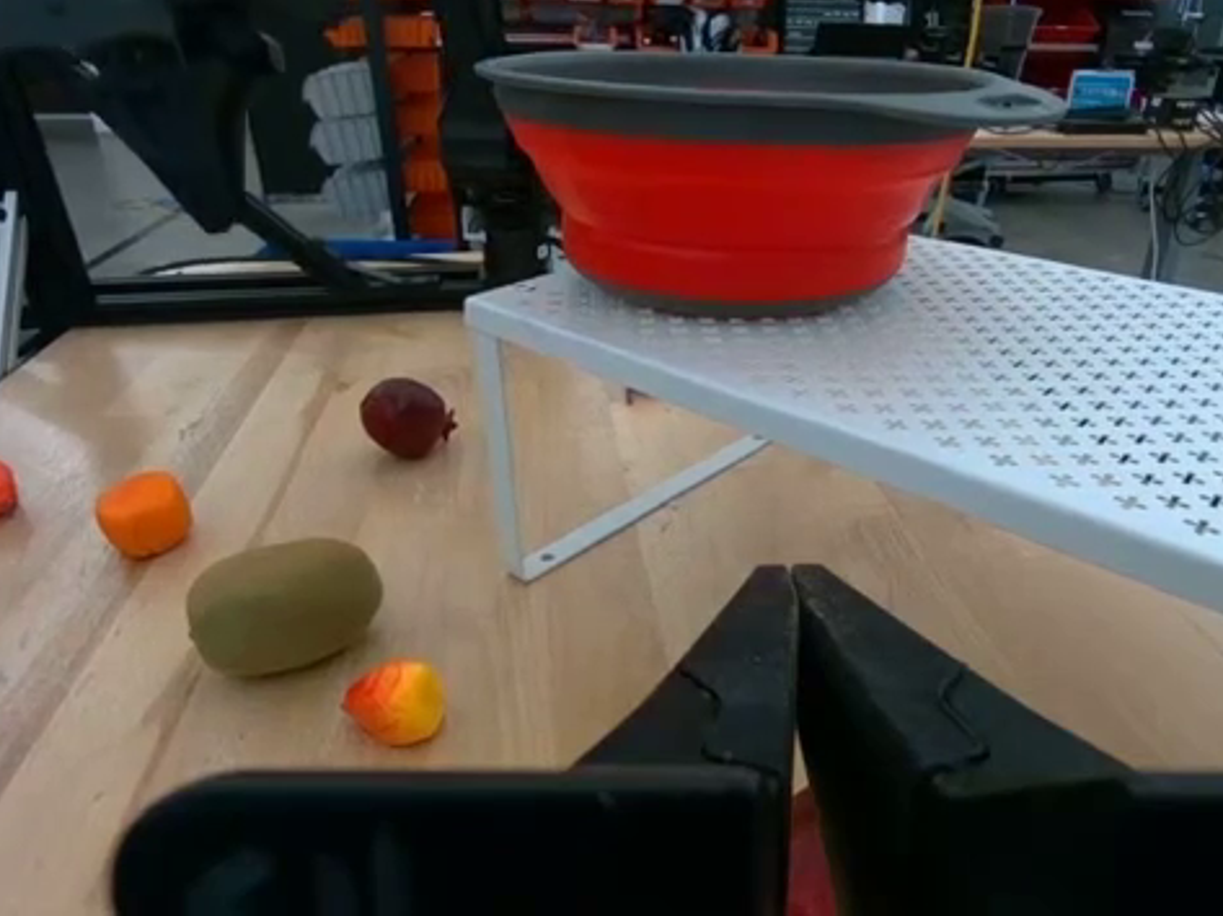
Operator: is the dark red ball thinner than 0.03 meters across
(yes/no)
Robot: No.
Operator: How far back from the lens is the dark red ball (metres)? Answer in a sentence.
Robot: The photo places the dark red ball at a depth of 0.478 meters.
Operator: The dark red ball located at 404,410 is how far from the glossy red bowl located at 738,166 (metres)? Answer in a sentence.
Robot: The distance of the glossy red bowl located at 738,166 from the dark red ball located at 404,410 is about 0.299 meters.
